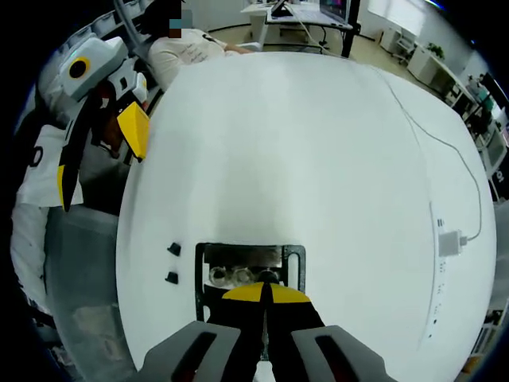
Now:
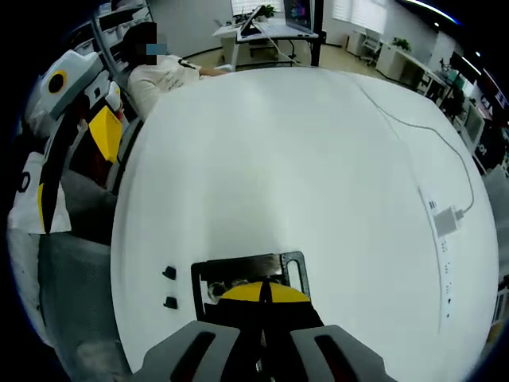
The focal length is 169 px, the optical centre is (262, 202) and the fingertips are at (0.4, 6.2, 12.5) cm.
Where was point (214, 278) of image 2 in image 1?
[216, 263]
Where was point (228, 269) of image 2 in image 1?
[231, 255]
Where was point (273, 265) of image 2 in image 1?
[275, 258]
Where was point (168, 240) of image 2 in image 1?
[176, 217]
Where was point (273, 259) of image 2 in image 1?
[276, 251]
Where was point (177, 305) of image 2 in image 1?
[178, 281]
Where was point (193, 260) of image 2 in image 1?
[199, 240]
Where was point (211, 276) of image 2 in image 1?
[213, 261]
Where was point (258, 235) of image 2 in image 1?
[265, 223]
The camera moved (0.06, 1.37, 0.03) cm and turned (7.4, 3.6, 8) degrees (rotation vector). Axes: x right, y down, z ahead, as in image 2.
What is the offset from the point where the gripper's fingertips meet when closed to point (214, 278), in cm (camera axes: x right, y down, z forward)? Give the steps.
In image 1: (216, 263)
Lens distortion: too large to triangulate
Estimated depth: about 14.1 cm
Right of the camera: about -4.4 cm
Down from the camera: about 7.1 cm
From the fingertips = (right, down, depth) - fingertips = (-4.4, 7.1, 14.1) - (0.4, 6.2, 12.5) = (-4.8, 0.9, 1.6) cm
Between the fingers? no
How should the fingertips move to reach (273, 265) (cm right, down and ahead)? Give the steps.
In image 1: (275, 258)
Lens distortion: small
Corrected for the turn = (275, 258) rotated by (-7.4, -3.6, -8) degrees = (274, 281)
Shift in y = 281 - 265 = 16 px
Pixels from centre = 281 - 202 = 79 px
Depth = (focal length * move down - pixels from centre * move ahead) / shift = (169 * 1.37 - 79 * 0.03) / 16 = (231.53 - 2.37) / 16 = 229.16 / 16 = 14.3 cm
Right of the camera: about 1.1 cm
Down from the camera: about 5.6 cm
From the fingertips = (right, down, depth) - fingertips = (1.1, 5.6, 14.3) - (0.4, 6.2, 12.5) = (0.7, -0.6, 1.8) cm
Between the fingers? no
